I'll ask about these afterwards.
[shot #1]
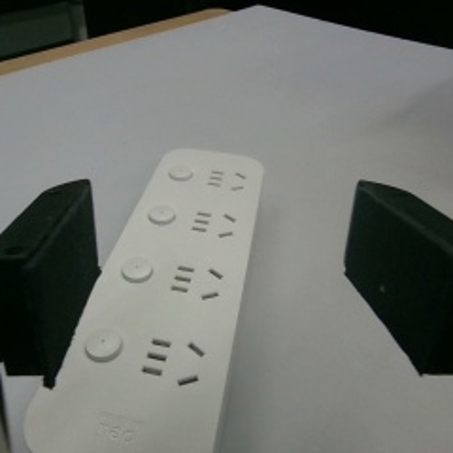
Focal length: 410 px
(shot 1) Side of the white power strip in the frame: left.
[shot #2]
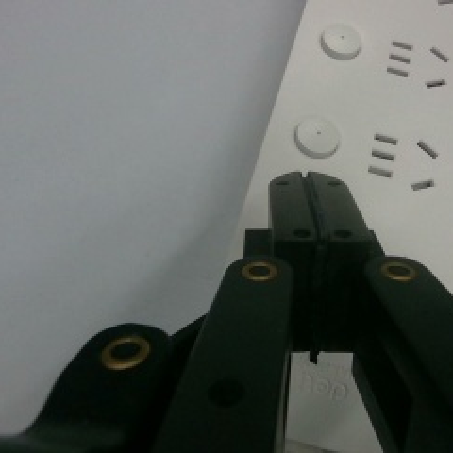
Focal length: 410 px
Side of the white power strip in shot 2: right.
